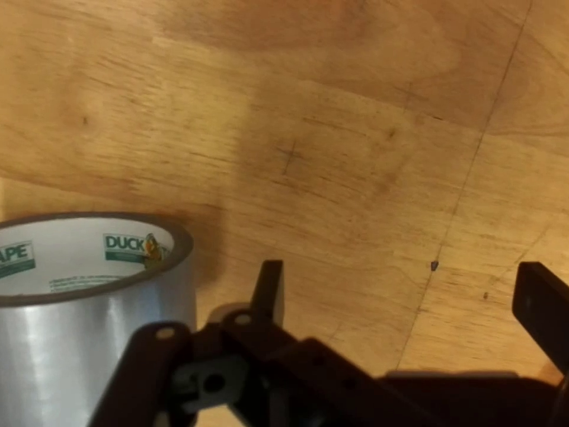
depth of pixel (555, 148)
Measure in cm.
Pixel (555, 148) sits about 23.0 cm away.
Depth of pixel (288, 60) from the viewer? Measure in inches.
7.9 in.
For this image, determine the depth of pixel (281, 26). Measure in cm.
Roughly 19.5 cm from the viewpoint.
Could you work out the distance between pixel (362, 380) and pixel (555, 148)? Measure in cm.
I get 20.9 cm.
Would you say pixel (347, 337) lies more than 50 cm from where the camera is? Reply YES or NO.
NO
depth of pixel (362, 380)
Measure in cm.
Depth: 8.5 cm.
